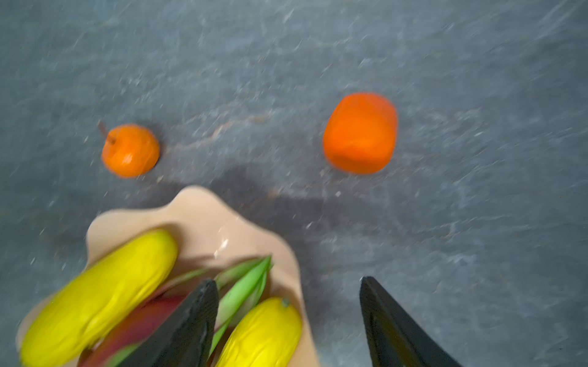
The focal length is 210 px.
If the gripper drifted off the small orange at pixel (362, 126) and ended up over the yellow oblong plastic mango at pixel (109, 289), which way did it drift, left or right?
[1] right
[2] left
[2]

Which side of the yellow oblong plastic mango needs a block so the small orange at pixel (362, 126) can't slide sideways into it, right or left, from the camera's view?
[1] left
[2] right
[2]

